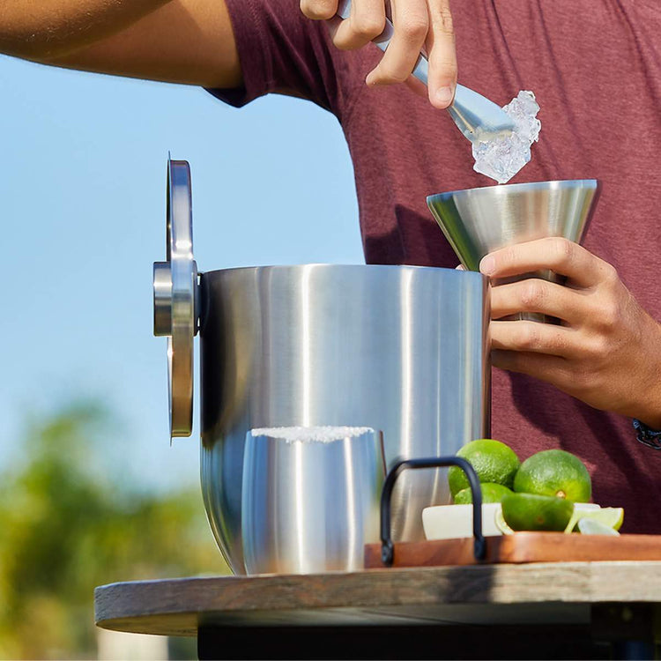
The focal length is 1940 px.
Question: How long is the lime near (x=554, y=476) in meters?
Answer: 0.05

Question: How long is the ice bucket lid near (x=177, y=296) in meters?
Answer: 0.20

Question: I'd like to know the width of the stainless steel ice bucket near (x=320, y=362). (in meters)
Answer: 0.23

Question: How far away from the viewer does the stainless steel ice bucket near (x=320, y=362) sit in meters?
Answer: 1.37

